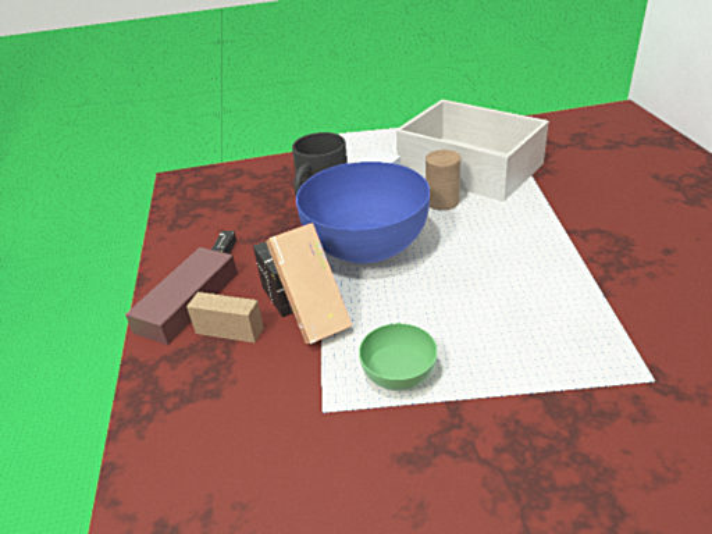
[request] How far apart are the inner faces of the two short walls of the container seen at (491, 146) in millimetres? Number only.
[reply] 158
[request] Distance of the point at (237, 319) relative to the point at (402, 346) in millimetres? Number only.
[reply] 163
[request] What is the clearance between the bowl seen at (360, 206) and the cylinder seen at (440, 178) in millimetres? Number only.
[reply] 39
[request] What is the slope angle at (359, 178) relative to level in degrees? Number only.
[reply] 81
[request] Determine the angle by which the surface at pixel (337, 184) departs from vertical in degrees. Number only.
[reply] 10
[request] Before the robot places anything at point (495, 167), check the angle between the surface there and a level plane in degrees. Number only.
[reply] 90
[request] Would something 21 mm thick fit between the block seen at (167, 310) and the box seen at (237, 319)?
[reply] no
